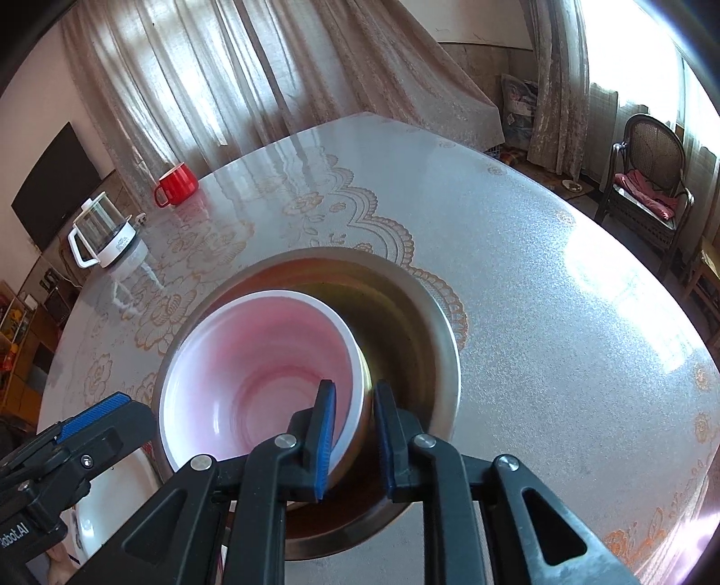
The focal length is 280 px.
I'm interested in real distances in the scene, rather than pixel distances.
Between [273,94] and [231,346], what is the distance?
5.804ft

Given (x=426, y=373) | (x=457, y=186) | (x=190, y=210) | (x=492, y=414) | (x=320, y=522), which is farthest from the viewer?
(x=190, y=210)

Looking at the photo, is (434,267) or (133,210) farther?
(133,210)

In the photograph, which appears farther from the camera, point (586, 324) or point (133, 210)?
point (133, 210)

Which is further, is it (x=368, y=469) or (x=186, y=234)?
(x=186, y=234)

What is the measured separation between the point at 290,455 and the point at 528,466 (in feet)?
0.432

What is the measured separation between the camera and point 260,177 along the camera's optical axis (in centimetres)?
47.1

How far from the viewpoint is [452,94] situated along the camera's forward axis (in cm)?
123.1

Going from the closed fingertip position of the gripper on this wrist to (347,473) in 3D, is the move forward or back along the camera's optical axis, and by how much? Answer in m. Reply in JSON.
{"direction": "back", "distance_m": 0.027}

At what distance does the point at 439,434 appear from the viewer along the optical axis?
9.6 cm

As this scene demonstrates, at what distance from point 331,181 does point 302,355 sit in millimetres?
300

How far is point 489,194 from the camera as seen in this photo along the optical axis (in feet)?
0.881

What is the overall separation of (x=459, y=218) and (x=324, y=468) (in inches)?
10.11

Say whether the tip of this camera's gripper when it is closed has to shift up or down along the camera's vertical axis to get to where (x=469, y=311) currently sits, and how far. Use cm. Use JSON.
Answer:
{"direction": "up", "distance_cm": 3.9}

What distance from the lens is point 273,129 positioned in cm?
140.6

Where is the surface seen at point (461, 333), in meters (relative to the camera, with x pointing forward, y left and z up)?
(0.179, -0.074, -0.013)

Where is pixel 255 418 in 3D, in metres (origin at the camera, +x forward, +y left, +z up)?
(0.167, 0.065, -0.069)

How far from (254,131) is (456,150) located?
1.556 m

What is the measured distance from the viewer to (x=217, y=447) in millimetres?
138

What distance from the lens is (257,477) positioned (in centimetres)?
6.1

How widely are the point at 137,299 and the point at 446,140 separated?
1.879ft

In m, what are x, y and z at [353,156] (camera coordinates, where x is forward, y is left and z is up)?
(0.416, 0.000, 0.268)

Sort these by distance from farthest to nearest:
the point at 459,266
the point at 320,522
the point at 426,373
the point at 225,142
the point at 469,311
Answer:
the point at 225,142, the point at 459,266, the point at 469,311, the point at 426,373, the point at 320,522

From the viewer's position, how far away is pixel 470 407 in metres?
0.148

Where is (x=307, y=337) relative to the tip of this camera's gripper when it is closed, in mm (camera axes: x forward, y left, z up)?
(23, 27, 24)

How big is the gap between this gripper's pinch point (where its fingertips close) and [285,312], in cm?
5.8

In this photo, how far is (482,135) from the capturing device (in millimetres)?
1418
